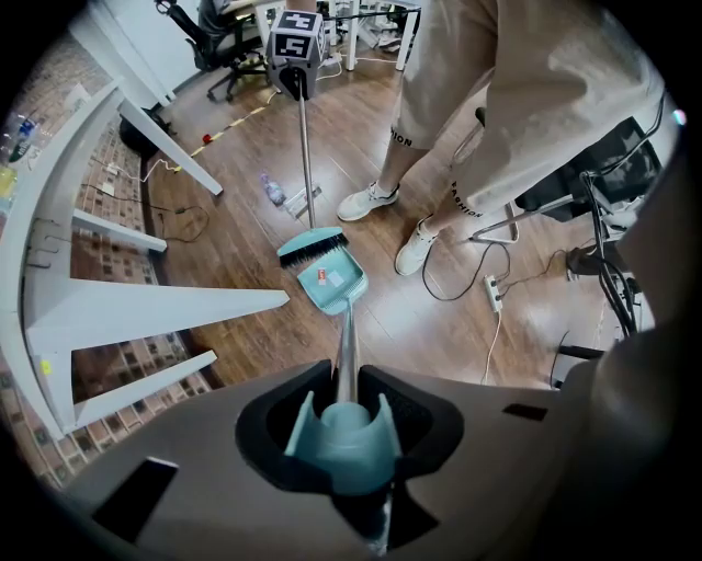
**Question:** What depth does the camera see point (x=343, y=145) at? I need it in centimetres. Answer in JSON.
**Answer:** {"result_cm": 76.9}

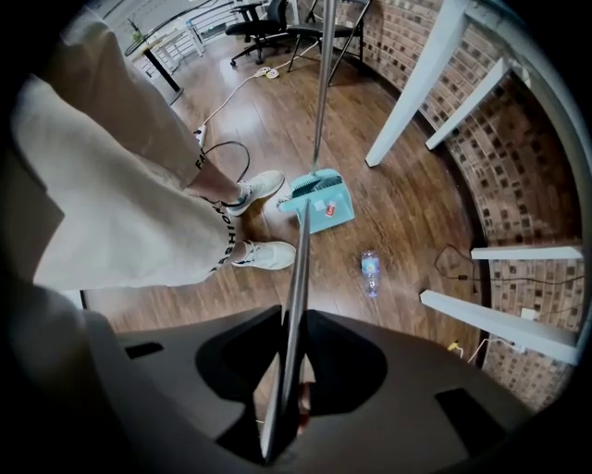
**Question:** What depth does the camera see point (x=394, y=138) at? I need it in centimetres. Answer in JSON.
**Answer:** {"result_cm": 39.6}

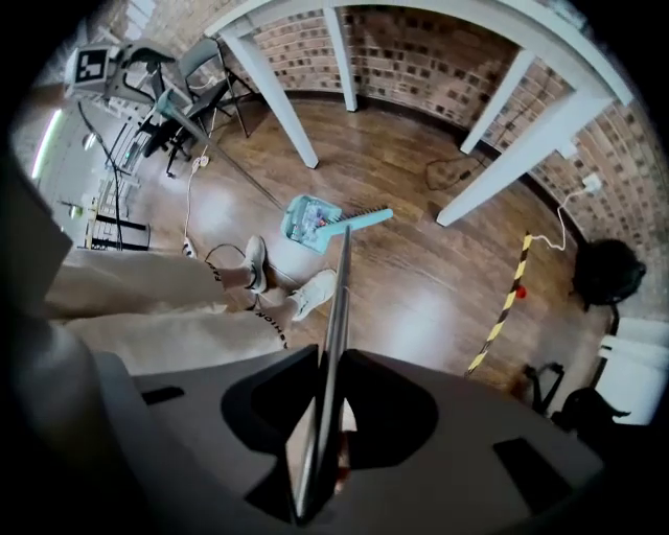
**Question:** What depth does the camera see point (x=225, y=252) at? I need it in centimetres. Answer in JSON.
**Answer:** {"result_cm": 85.9}

